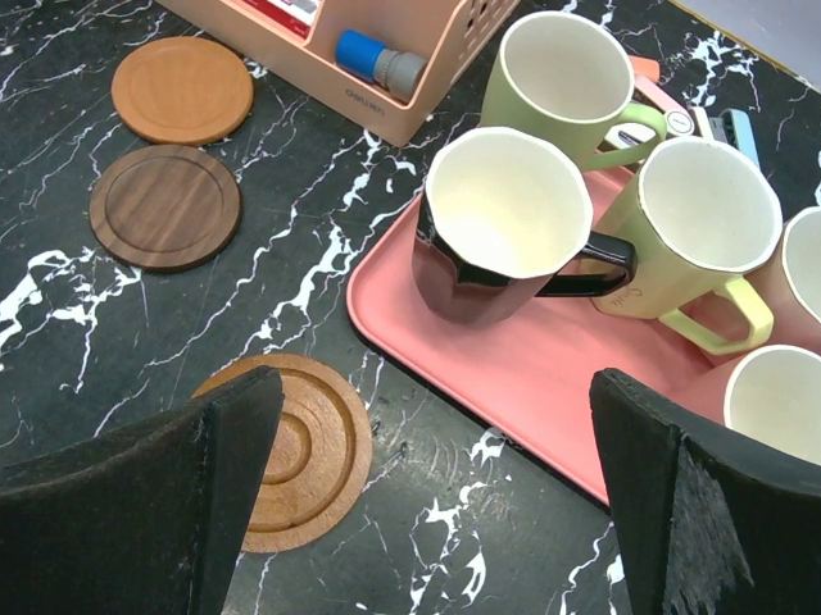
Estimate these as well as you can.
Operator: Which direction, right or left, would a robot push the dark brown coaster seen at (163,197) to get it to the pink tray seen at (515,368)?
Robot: Right.
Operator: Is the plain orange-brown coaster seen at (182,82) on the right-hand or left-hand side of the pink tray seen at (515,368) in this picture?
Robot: Left.
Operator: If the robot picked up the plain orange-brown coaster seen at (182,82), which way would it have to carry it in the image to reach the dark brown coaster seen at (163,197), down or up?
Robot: Down.
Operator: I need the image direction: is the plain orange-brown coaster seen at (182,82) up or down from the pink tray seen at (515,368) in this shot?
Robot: Up.
